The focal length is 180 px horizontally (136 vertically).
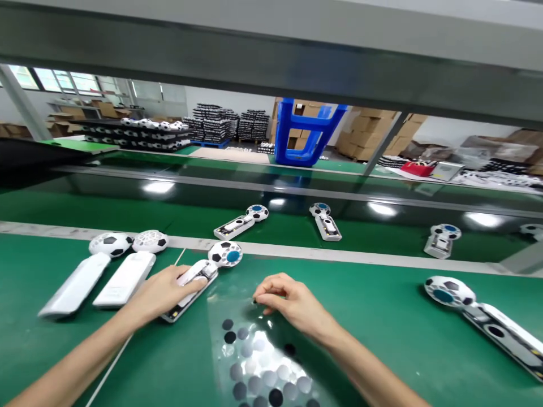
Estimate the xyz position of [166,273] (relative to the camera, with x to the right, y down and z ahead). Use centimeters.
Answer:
(-15.8, 13.9, 25.9)

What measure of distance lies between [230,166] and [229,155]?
0.28m

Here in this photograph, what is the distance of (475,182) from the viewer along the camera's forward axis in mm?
1382

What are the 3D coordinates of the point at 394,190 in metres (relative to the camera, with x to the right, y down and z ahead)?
(1.040, -0.145, 1.559)

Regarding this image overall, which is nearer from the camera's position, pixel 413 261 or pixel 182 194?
pixel 413 261

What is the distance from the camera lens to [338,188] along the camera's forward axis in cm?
114.9

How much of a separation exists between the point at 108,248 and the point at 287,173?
3.325 feet

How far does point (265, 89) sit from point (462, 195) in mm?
1565

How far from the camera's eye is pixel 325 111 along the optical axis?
1124 mm

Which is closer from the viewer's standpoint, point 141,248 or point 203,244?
point 141,248

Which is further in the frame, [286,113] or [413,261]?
[286,113]

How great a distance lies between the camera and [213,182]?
655 millimetres

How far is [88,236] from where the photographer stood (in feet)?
1.22

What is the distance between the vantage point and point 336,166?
130.0 cm

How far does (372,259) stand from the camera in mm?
428

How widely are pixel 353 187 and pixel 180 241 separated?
106.9cm

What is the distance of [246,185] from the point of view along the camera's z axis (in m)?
0.68

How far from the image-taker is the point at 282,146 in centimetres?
106.1

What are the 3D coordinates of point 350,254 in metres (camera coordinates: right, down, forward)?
(0.187, 0.161, 0.436)

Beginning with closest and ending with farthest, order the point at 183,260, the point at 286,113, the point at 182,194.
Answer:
the point at 183,260 < the point at 286,113 < the point at 182,194

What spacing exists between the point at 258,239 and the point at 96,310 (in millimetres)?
323

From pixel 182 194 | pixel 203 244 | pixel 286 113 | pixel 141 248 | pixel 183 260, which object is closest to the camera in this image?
pixel 141 248

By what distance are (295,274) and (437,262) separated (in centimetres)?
35.9
